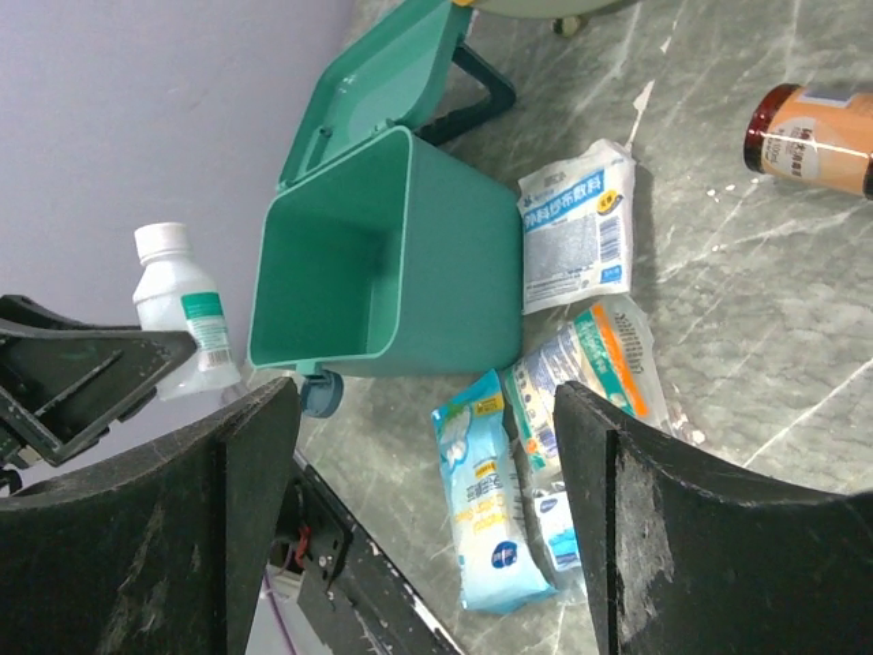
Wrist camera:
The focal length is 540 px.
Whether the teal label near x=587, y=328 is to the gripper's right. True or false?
true
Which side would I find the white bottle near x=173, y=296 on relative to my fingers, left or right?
From what I can see, left.
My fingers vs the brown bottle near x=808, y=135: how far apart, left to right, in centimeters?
Roughly 17.3 cm to the right for the brown bottle near x=808, y=135.
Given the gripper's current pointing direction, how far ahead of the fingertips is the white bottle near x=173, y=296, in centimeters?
11.5 cm from the fingertips.
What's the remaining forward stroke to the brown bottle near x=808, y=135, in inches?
Roughly 5.7 in.
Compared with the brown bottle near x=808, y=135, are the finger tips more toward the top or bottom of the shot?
The finger tips are nearer the bottom of the shot than the brown bottle near x=808, y=135.
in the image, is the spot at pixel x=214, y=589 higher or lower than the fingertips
The spot at pixel x=214, y=589 is lower in the image.
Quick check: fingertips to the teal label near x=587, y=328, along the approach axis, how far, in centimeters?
The teal label near x=587, y=328: 13.5 cm.
